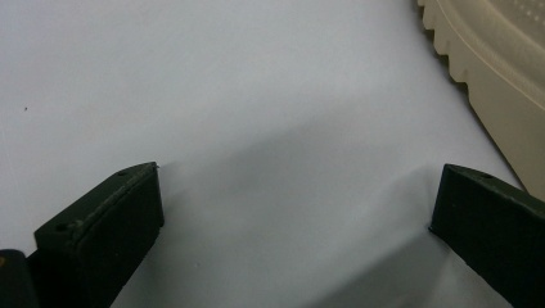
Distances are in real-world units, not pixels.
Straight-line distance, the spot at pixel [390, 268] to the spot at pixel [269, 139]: 64 mm.
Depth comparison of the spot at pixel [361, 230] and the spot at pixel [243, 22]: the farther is the spot at pixel [243, 22].
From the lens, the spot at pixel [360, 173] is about 108 mm away.
